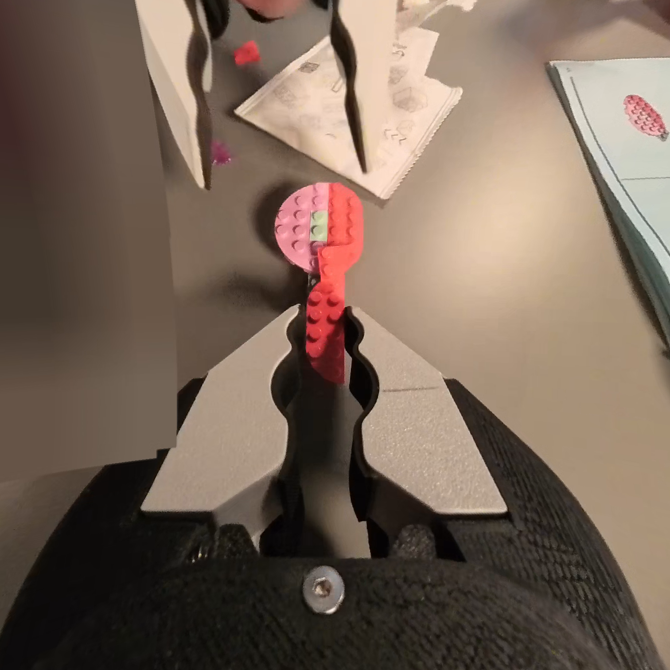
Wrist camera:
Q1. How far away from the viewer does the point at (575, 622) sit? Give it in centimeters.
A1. 5.0 centimeters

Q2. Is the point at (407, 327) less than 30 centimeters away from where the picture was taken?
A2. Yes

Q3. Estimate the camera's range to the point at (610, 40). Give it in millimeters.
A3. 249 millimeters

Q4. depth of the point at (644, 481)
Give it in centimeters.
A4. 14.5 centimeters

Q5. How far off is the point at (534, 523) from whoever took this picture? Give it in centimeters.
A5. 6.2 centimeters

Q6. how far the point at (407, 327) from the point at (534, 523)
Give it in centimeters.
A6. 11.1 centimeters

